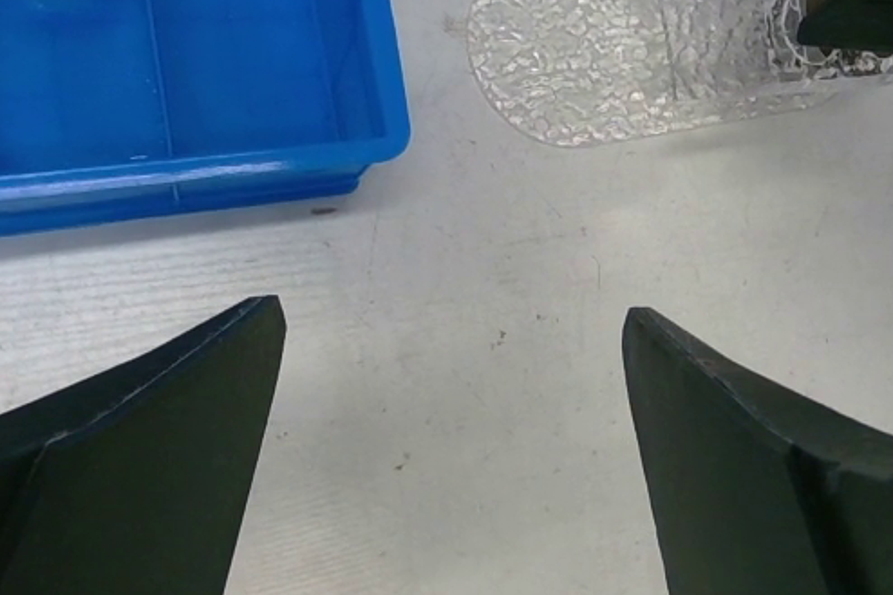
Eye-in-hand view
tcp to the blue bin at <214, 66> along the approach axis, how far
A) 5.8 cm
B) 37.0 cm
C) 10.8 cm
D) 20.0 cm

D)

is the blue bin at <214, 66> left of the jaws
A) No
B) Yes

B)

